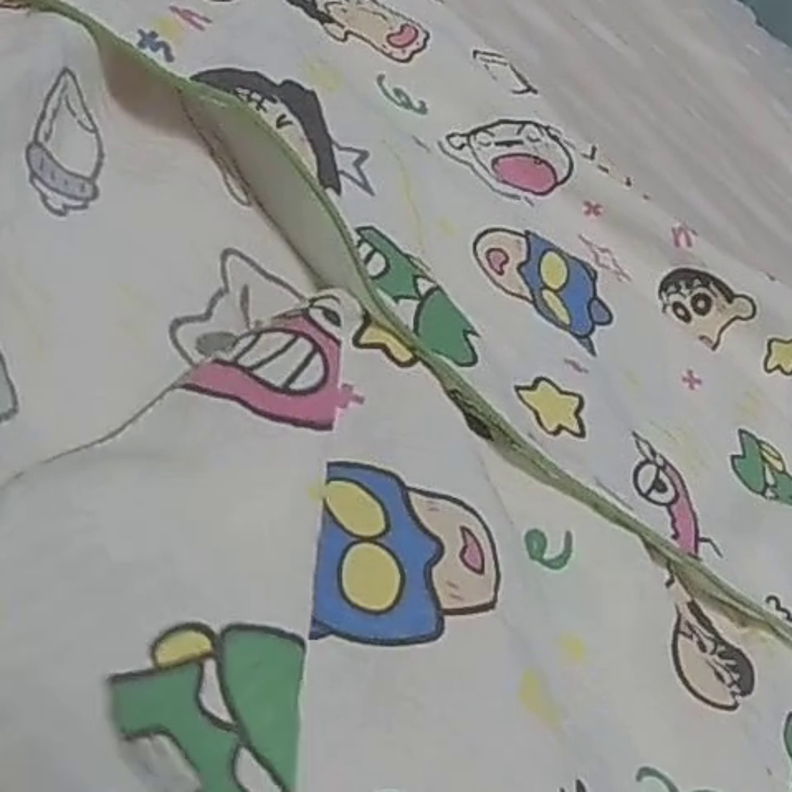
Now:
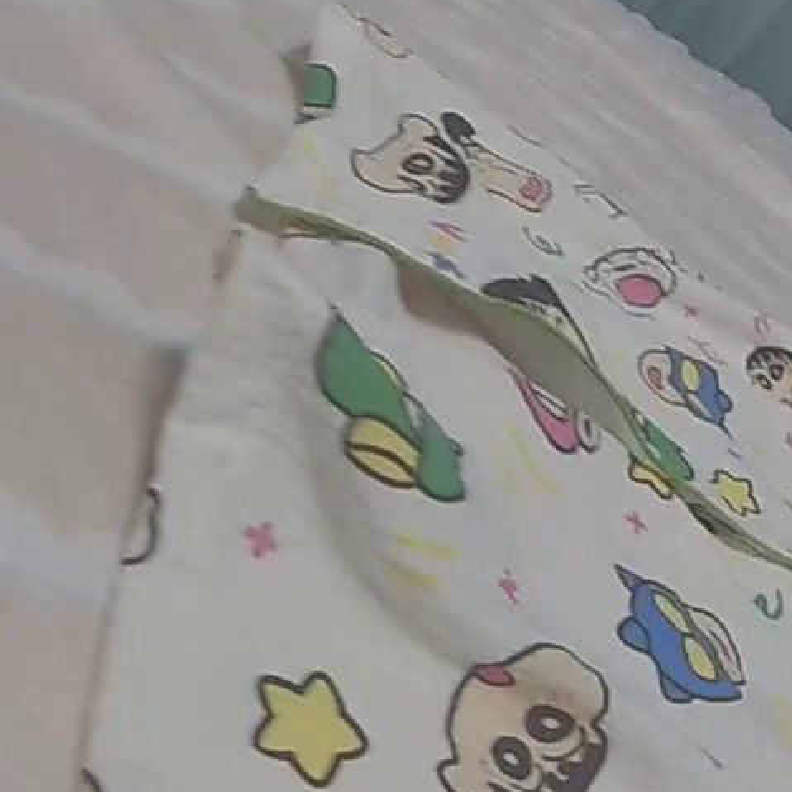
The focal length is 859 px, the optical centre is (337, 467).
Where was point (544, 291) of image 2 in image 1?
[283, 93]
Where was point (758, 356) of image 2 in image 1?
[677, 279]
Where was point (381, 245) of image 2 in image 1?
[82, 19]
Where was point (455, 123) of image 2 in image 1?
out of view
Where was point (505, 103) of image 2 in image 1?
out of view
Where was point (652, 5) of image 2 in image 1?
out of view
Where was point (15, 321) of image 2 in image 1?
out of view
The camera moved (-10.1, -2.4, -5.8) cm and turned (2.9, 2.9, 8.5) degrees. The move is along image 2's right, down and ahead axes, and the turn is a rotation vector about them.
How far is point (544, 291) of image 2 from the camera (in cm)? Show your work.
In image 1: (283, 93)
Lens distortion: too large to triangulate
Estimated depth ≈ 27.1 cm
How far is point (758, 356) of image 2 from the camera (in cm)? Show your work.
In image 1: (677, 279)
Lens distortion: too large to triangulate
Estimated depth ≈ 40.7 cm
